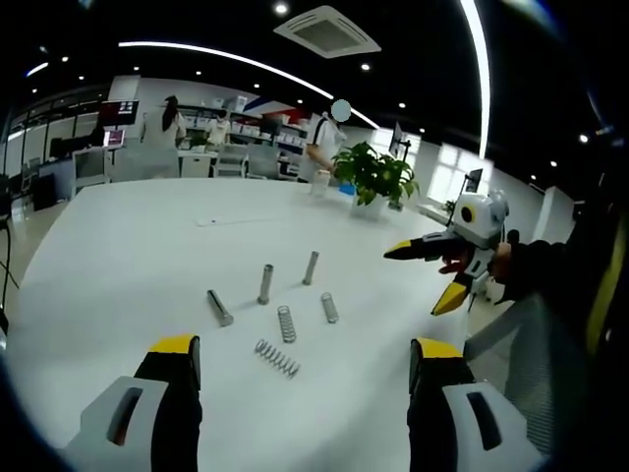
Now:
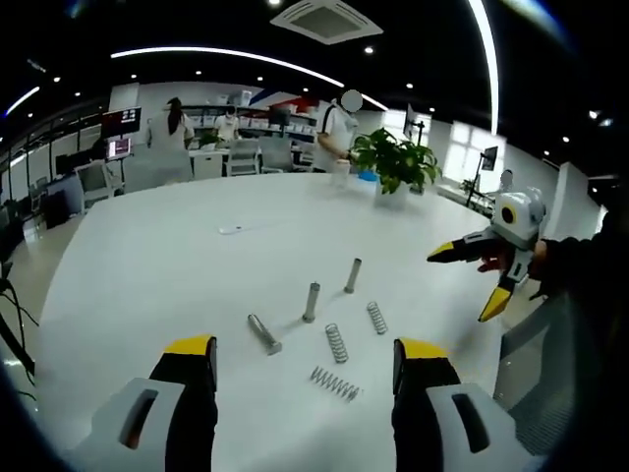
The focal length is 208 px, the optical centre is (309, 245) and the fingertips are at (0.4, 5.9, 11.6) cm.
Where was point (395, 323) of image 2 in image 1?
[347, 314]
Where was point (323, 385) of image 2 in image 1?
[267, 360]
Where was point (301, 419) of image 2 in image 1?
[243, 388]
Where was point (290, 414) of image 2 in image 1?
[232, 381]
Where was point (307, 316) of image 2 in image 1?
[261, 298]
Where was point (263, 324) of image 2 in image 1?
[219, 298]
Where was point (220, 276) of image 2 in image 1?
[190, 260]
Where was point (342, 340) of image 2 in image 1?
[292, 322]
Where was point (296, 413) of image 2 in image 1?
[238, 381]
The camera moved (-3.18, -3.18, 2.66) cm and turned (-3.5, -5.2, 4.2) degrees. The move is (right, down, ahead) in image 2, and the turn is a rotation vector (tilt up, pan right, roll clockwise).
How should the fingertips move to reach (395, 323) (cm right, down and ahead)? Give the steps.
Match in image 1: (347, 314)
Lens distortion: too large to triangulate
Estimated depth ≈ 26.6 cm
Right of the camera ≈ 12.4 cm
Down from the camera ≈ 11.2 cm
Offset = (right, down, depth) - fingertips = (12.4, 11.2, 26.6) - (0.4, 5.9, 11.6) = (12.0, 5.3, 15.0) cm
Between the fingers? no
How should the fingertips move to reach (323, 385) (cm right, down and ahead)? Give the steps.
Match in image 1: (267, 360)
Lens distortion: too large to triangulate
Estimated depth ≈ 17.7 cm
Right of the camera ≈ 1.5 cm
Down from the camera ≈ 14.4 cm
Offset = (right, down, depth) - fingertips = (1.5, 14.4, 17.7) - (0.4, 5.9, 11.6) = (1.1, 8.5, 6.1) cm
Between the fingers? no
